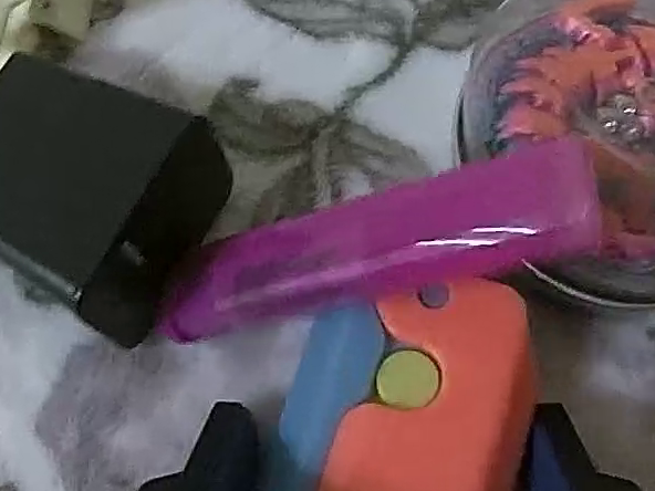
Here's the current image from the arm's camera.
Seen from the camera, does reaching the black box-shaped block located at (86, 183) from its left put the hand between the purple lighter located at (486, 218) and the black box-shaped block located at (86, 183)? no
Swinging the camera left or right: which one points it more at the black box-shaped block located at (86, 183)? left
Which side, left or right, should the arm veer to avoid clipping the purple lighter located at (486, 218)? left
